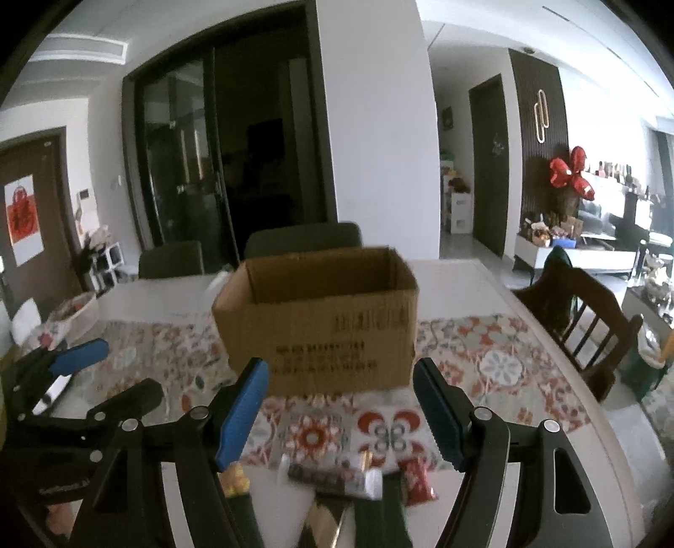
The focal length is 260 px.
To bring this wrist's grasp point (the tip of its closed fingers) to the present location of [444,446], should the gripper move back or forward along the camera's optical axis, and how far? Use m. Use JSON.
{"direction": "back", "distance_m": 0.062}

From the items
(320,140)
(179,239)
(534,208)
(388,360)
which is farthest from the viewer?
(534,208)

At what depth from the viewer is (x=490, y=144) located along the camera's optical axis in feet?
7.754

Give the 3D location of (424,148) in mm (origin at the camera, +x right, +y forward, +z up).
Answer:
(460, 1225, 782)

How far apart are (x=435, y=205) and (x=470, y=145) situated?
2374 millimetres

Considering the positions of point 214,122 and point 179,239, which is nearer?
point 214,122

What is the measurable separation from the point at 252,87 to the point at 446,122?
3.382 m

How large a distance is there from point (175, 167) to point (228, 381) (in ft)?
5.835

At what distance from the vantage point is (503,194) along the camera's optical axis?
231.1 cm

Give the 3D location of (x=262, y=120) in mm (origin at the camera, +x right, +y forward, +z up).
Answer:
(-505, 1352, 1085)

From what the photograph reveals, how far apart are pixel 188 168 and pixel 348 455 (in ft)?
6.214

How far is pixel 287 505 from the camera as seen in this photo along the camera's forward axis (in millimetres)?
193

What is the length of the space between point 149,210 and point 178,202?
0.987ft

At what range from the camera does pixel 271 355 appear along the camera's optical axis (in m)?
0.293

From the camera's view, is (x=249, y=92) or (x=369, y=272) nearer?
(x=369, y=272)

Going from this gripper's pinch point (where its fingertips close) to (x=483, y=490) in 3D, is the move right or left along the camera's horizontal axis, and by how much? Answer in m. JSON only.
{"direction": "right", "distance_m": 0.032}

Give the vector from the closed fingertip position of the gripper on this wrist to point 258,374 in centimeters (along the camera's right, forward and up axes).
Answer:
(-3.4, -3.5, 0.3)

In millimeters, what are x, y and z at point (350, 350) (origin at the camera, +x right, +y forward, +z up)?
(10, 291, -69)

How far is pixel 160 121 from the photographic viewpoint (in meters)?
1.241

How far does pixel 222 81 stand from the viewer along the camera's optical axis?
45.93 inches

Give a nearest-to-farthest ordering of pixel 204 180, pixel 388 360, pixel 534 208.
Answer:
pixel 388 360
pixel 204 180
pixel 534 208

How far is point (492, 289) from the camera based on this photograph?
534 millimetres

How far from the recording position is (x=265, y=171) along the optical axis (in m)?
1.509

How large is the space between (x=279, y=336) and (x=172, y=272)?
798 millimetres

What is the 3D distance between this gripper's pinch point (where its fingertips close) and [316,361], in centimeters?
17.8

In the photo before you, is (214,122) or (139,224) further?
(139,224)

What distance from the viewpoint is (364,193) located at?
53.72 inches
